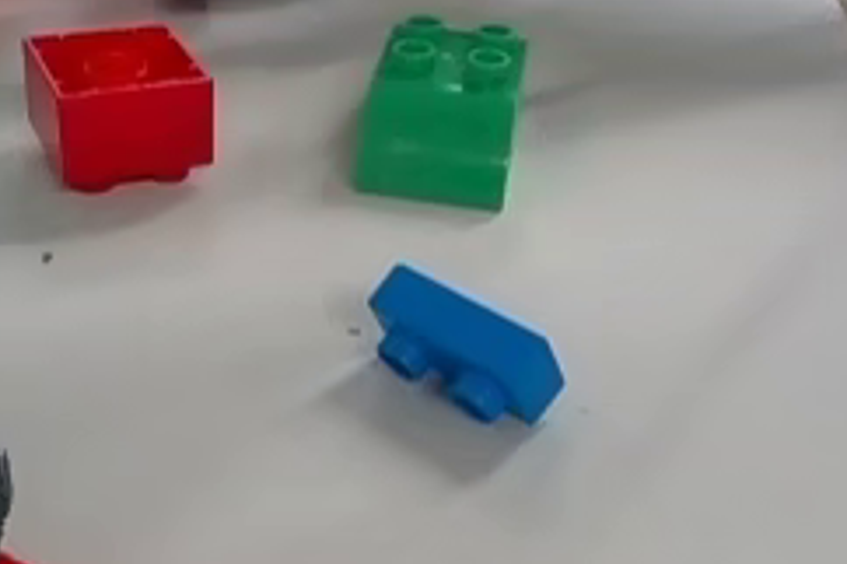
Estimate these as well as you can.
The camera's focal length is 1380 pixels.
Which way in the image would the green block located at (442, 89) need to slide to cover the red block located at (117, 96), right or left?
left
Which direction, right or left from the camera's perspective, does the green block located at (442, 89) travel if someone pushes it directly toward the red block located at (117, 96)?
left
